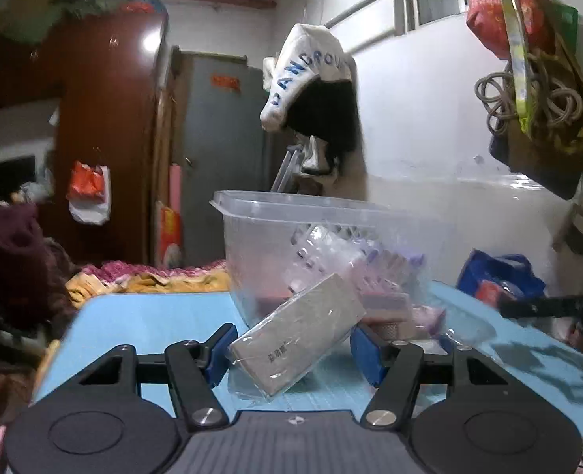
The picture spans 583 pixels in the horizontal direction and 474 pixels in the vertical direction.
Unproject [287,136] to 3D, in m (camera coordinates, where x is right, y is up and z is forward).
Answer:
(-0.034, 0.869, 2.450)

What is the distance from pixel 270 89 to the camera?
1.206 metres

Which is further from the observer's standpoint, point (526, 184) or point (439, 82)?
point (439, 82)

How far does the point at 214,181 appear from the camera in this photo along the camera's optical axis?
2.577 m

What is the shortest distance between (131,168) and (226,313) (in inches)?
82.83

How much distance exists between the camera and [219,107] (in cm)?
244.1

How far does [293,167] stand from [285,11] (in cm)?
181.9

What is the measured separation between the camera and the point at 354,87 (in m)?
1.368

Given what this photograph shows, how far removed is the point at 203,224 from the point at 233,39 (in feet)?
6.435

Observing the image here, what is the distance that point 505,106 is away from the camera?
0.482 m

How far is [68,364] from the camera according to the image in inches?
6.94

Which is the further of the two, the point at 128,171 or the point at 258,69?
the point at 258,69

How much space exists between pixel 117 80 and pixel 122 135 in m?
0.474

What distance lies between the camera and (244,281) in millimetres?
278

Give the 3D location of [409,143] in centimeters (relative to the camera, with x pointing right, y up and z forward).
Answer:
(46.7, 38.3, 107.1)

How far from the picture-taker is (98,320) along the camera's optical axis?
25.8 cm

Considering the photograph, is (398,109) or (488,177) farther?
(398,109)

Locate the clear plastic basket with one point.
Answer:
[278,235]

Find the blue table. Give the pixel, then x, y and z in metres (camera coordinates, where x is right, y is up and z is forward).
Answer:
(143, 318), at (-0.161, -0.085, 0.280)
